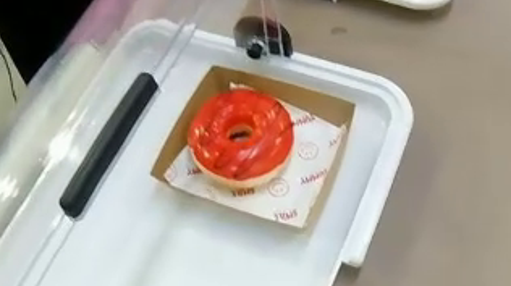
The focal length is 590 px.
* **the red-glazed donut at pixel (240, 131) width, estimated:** 4 inches
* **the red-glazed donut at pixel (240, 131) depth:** 21 inches
